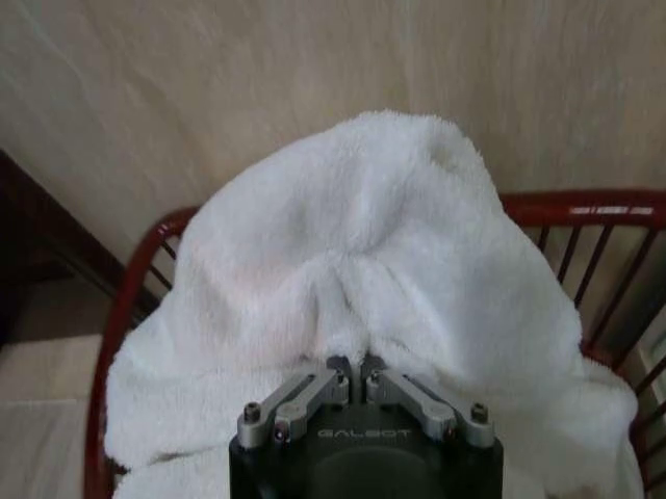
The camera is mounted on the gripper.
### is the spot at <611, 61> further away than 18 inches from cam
No.

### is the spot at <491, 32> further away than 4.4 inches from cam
Yes.

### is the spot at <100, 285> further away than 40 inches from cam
No.

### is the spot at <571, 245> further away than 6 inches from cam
Yes.

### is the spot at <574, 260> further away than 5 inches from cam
Yes.

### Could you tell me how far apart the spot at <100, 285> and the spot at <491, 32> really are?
424 millimetres

